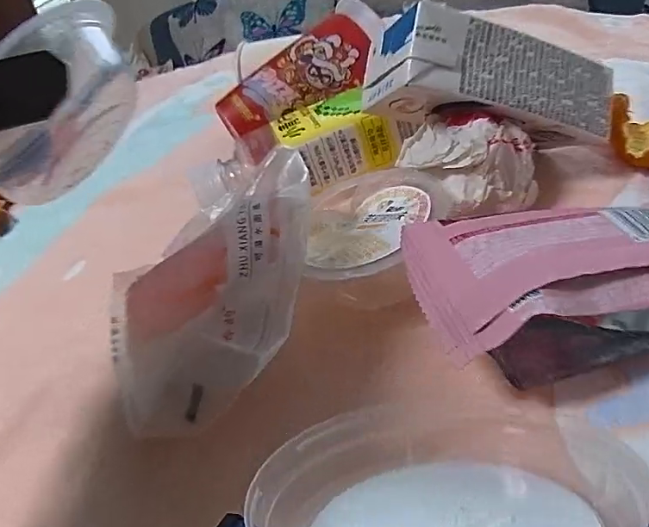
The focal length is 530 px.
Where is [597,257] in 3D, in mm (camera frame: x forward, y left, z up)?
(153, -85, 5)

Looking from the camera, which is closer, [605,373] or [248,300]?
[605,373]

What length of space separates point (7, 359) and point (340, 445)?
278 millimetres

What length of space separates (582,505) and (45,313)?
1.137ft

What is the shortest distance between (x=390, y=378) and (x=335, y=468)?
52 millimetres

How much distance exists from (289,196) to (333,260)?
33 mm

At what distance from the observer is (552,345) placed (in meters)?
0.145

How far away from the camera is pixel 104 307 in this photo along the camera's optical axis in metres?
0.305

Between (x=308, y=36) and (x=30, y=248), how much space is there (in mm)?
314

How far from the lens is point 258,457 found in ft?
0.596

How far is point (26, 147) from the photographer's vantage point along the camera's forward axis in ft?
0.411

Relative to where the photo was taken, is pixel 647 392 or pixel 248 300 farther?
pixel 248 300

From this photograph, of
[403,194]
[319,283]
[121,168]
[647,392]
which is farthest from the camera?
[121,168]

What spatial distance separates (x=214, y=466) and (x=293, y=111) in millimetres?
208

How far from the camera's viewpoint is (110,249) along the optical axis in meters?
0.366

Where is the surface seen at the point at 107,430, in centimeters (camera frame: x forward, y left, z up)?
(22.2, 10.3, -6.9)

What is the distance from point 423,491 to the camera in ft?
0.437

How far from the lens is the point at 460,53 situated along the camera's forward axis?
0.674 ft

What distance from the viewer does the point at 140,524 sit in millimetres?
176

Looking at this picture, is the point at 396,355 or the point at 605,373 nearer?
the point at 605,373

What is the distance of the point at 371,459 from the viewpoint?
0.484 feet

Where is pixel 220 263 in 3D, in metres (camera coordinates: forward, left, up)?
(0.206, 0.041, 0.001)

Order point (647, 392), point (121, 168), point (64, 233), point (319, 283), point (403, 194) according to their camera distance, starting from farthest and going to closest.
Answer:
1. point (121, 168)
2. point (64, 233)
3. point (403, 194)
4. point (319, 283)
5. point (647, 392)
